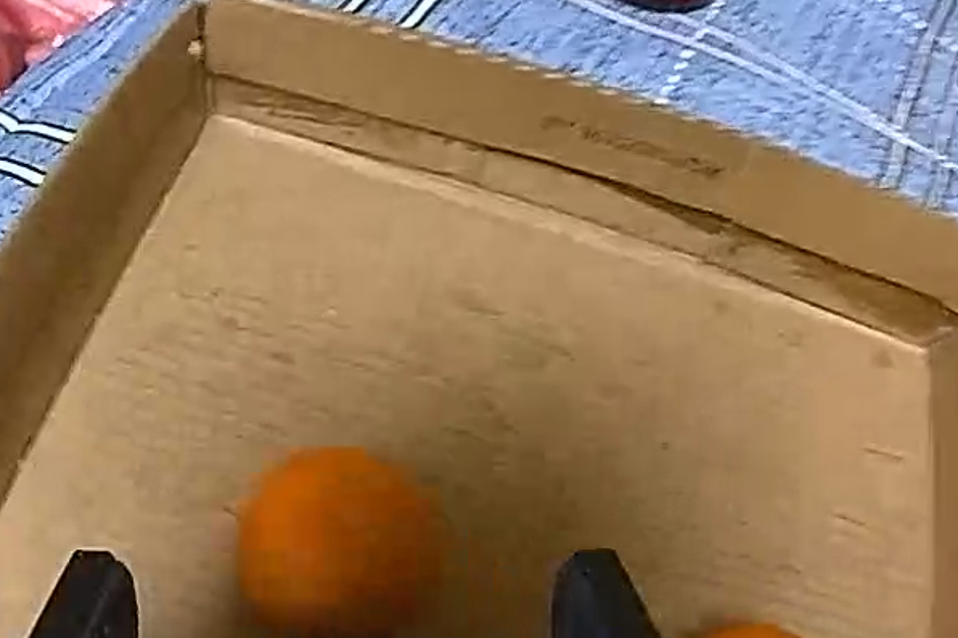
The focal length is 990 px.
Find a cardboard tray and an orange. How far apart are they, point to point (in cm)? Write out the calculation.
Cardboard tray: at (627, 327), depth ≈ 21.4 cm
Orange: at (341, 537), depth ≈ 15.4 cm
Difference across the image ≈ 7.1 cm
Depth difference = 21.4 − 15.4 = 6.0 cm
Straight-line distance = √(difference across the image² + depth difference²) = √(7.1² + 6.0²) = 9.3 cm
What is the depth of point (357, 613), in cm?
15.4
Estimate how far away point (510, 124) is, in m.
0.214
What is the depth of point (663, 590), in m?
0.180
